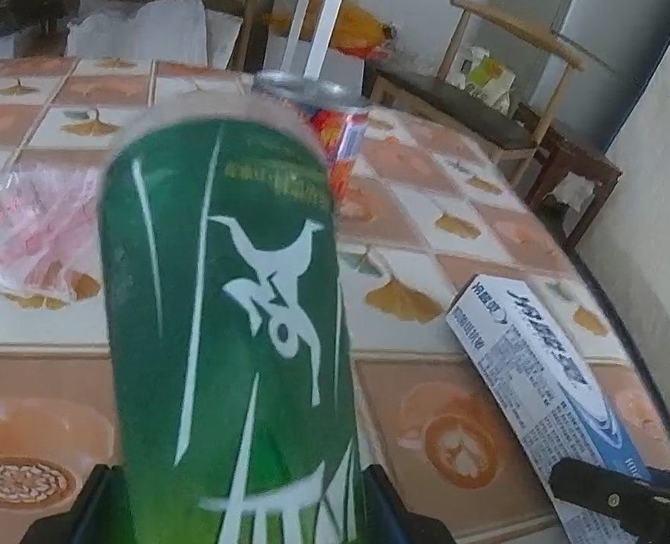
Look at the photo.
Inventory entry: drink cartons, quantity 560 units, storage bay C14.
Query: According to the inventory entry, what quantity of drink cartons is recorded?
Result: 560 units
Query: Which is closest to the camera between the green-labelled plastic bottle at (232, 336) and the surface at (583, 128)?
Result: green-labelled plastic bottle at (232, 336)
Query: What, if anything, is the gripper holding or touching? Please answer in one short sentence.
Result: The gripper appears to be holding a green cylindrical container with white markings.
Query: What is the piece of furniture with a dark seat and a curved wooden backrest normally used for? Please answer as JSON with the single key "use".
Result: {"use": "sitting"}
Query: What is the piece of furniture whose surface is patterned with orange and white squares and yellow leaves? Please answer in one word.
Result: Table
